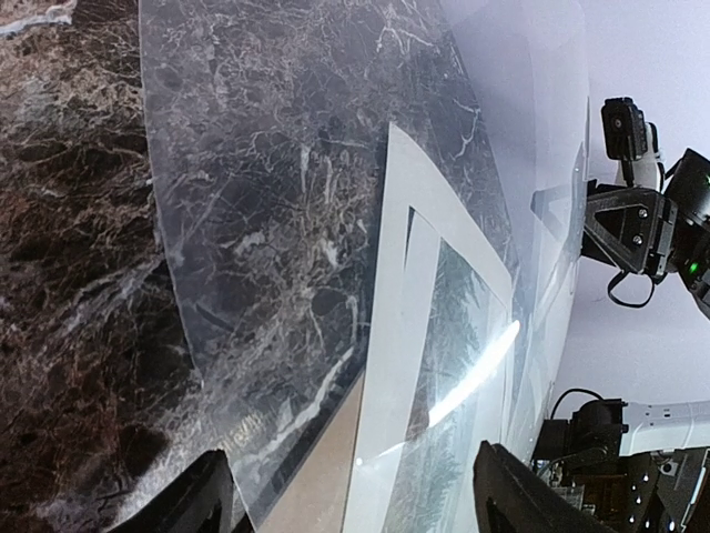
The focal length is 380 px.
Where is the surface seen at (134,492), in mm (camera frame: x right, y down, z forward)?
(-62, 66, 87)

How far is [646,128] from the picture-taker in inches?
9.25

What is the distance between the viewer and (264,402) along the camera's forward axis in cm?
13.3

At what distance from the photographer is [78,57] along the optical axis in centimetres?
8.4

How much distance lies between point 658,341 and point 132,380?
755mm

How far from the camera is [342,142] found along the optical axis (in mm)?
190

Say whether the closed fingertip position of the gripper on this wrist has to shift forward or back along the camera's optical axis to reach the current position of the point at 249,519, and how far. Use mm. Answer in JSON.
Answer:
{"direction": "forward", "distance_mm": 25}

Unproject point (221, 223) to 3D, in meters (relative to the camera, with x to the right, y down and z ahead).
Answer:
(-0.043, -0.015, 0.127)

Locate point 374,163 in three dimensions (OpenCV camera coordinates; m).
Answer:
(0.017, -0.060, 0.214)

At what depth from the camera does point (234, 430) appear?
12.0 centimetres

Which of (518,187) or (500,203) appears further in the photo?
(518,187)

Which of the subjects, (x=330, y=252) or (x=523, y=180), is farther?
(x=523, y=180)

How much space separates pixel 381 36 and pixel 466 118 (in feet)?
0.590

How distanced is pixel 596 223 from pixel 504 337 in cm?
19.8

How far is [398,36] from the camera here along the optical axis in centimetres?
27.1

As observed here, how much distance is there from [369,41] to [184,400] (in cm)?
24.1

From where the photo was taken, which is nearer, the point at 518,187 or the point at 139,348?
the point at 139,348

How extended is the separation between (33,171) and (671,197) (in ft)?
1.440

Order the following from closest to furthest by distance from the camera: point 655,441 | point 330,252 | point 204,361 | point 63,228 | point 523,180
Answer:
point 63,228 → point 204,361 → point 330,252 → point 655,441 → point 523,180

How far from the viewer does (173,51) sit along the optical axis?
4.41 inches

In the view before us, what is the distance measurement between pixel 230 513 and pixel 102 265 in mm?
78

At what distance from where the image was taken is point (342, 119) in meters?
0.192

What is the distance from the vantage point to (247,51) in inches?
5.56

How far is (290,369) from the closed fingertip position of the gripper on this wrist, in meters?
0.060

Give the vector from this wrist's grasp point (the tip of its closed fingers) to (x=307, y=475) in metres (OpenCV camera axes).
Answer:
(-0.018, 0.033, 0.050)

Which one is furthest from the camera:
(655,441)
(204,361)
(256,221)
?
(655,441)

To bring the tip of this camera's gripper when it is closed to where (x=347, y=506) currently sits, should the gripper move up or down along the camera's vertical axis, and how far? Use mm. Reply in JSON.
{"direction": "down", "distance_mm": 60}
